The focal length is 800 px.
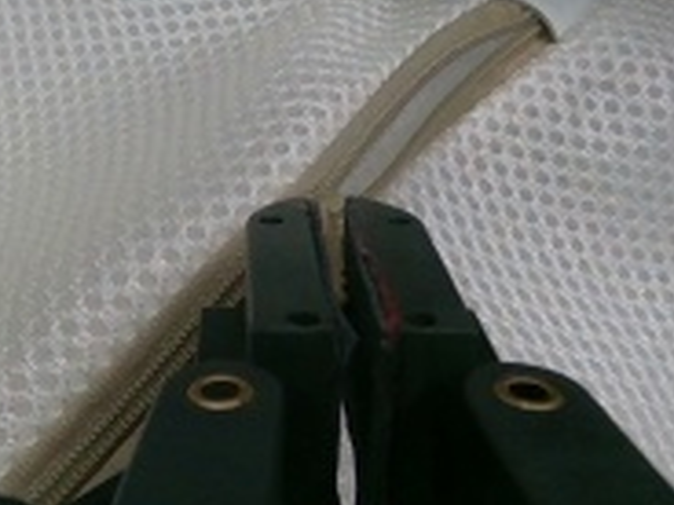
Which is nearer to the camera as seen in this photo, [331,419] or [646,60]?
[331,419]

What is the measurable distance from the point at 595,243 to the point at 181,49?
0.321ft

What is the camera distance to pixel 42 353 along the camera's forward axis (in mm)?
109

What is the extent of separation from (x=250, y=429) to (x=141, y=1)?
139 millimetres

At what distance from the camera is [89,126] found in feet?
0.572

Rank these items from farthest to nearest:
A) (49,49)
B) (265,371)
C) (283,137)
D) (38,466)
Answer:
(49,49) > (283,137) > (38,466) > (265,371)

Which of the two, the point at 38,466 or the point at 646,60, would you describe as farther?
the point at 646,60

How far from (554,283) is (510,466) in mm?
85

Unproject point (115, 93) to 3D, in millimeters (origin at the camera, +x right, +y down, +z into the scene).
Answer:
(-51, -37, 177)

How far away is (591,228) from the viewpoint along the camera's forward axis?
147 mm

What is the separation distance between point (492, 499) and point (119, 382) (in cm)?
6.0

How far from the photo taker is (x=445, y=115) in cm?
14.6

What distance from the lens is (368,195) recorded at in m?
0.137

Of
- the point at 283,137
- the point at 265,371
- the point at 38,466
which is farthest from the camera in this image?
the point at 283,137

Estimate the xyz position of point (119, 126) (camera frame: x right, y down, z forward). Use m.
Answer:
(-0.049, -0.028, 0.173)

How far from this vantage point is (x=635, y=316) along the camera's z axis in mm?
150

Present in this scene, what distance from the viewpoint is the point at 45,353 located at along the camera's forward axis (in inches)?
4.30

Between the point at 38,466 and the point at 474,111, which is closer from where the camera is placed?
the point at 38,466

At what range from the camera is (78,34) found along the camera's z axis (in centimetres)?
17.9

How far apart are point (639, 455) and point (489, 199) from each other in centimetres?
7.9

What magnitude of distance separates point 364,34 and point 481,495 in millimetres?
113

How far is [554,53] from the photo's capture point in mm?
154

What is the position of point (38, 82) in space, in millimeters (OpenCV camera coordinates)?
(-69, -39, 176)
